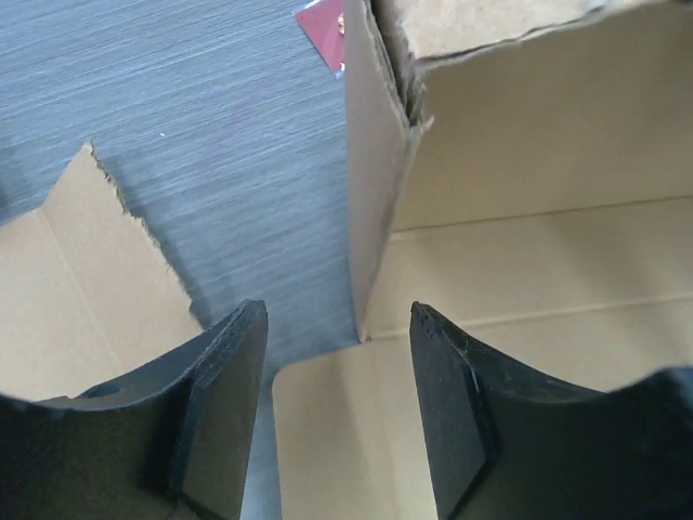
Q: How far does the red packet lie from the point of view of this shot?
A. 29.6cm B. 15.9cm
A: A. 29.6cm
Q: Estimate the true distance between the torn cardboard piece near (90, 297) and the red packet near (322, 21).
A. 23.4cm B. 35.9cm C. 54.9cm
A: A. 23.4cm
